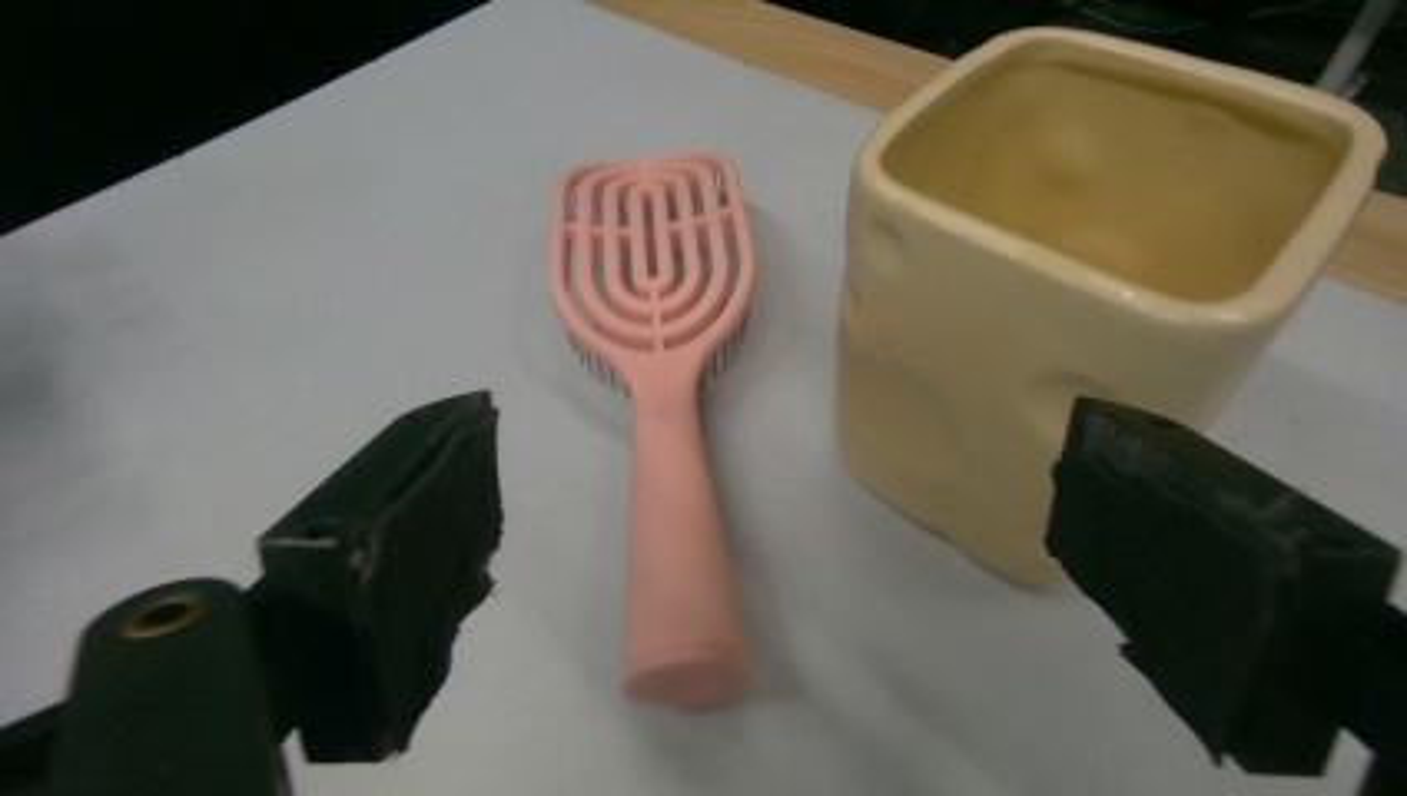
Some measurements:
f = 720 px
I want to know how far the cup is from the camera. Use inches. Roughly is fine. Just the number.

7

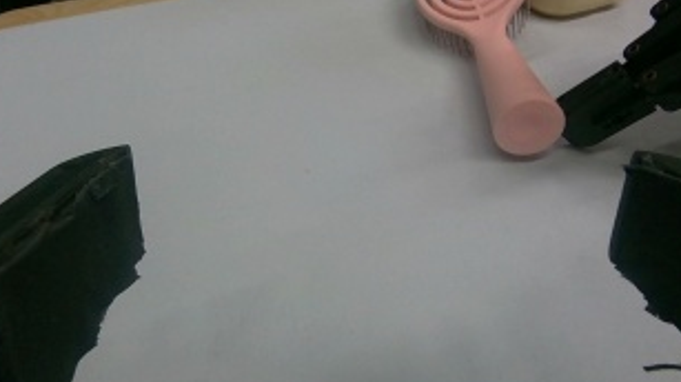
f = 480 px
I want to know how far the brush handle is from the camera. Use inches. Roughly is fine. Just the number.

9

